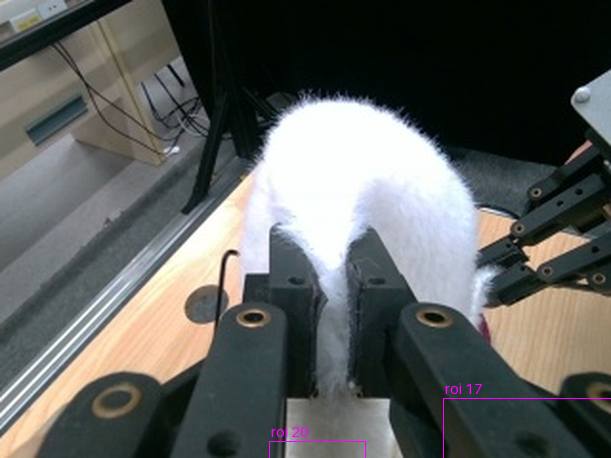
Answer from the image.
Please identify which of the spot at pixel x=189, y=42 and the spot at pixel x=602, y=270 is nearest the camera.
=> The spot at pixel x=602, y=270.
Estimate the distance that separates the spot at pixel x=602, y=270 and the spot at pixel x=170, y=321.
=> Approximately 373 mm.
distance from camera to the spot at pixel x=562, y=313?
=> Approximately 396 mm.
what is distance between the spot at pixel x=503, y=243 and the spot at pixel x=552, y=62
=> Approximately 1043 mm.
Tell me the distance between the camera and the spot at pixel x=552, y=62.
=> Approximately 1065 mm.
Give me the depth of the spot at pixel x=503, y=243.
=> Approximately 251 mm.
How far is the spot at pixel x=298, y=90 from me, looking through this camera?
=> Approximately 1554 mm.
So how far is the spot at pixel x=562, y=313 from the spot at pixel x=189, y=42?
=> Approximately 1274 mm.
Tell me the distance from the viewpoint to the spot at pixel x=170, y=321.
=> Approximately 434 mm.
